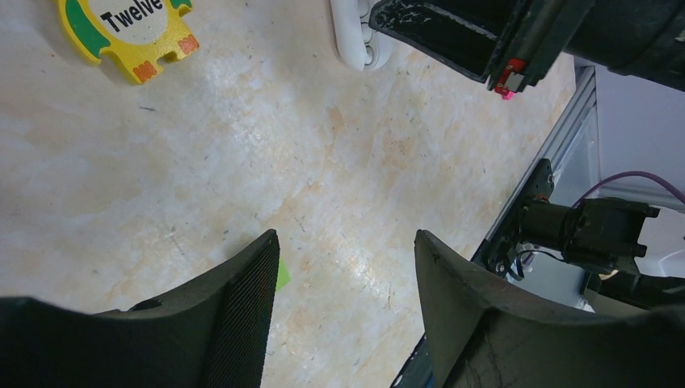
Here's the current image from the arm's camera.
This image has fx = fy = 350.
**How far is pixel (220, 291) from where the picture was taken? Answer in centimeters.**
8.3

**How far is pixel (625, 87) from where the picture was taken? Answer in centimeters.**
59.3

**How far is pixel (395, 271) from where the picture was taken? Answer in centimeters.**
34.9

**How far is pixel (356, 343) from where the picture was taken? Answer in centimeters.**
33.1

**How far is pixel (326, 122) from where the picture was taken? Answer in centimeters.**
25.8

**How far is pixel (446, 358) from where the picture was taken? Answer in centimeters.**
10.1

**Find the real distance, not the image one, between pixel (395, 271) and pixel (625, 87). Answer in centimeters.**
55.8

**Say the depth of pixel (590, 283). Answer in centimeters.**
82.7

